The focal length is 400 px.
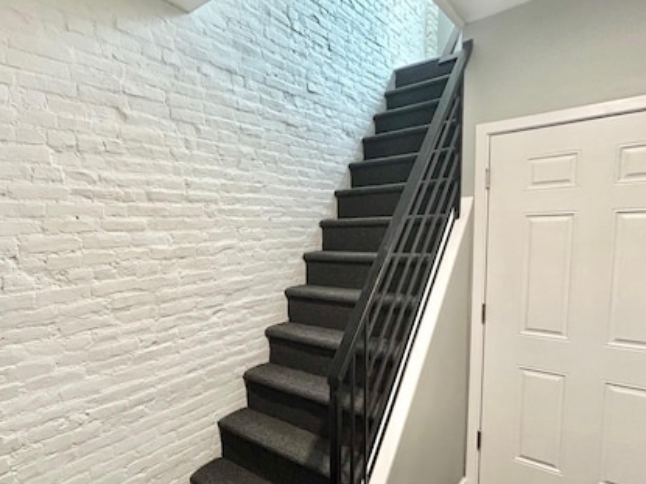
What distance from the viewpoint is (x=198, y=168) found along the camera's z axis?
74.5 inches

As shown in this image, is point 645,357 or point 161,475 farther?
point 645,357

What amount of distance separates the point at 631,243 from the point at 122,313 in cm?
225

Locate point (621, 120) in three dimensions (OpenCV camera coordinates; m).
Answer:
(1.26, -0.51, 2.04)

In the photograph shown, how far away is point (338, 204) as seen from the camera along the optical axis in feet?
9.49

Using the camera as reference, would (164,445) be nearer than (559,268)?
Yes

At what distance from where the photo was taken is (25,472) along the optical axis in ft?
3.96

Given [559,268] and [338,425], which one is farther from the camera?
[559,268]

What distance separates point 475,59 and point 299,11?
1.05m

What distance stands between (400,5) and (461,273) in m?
2.55

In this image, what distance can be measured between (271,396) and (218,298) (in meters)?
0.60

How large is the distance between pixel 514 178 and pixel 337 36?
1507mm

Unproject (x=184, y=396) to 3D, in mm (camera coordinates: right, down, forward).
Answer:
(-688, 760, 1802)

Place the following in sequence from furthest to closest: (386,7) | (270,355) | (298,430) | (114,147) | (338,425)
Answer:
(386,7)
(270,355)
(298,430)
(114,147)
(338,425)

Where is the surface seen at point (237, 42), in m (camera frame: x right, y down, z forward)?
(-0.47, -1.03, 2.13)

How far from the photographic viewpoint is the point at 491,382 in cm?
232

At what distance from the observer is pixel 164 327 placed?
171 cm

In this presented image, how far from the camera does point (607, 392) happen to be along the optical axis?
2054 millimetres

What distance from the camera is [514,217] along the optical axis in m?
2.26

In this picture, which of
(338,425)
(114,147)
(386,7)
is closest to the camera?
(338,425)

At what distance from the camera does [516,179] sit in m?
2.26

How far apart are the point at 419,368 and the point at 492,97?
1483 mm

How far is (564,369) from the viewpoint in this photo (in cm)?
214
